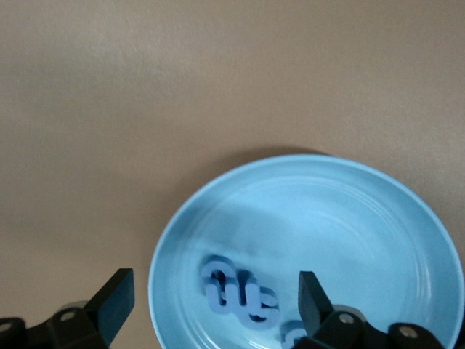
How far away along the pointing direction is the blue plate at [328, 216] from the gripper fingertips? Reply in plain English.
Ignoring sideways offset, the blue plate at [328, 216] is ahead of the fingertips along the gripper's pointing direction by 26 mm.
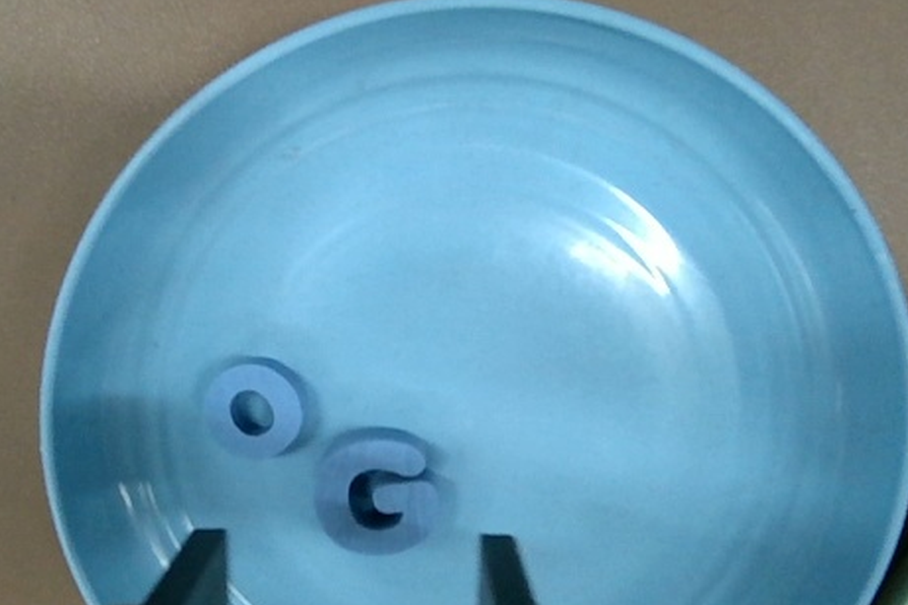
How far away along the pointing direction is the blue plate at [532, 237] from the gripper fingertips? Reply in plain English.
Ignoring sideways offset, the blue plate at [532, 237] is ahead of the fingertips along the gripper's pointing direction by 26 mm.
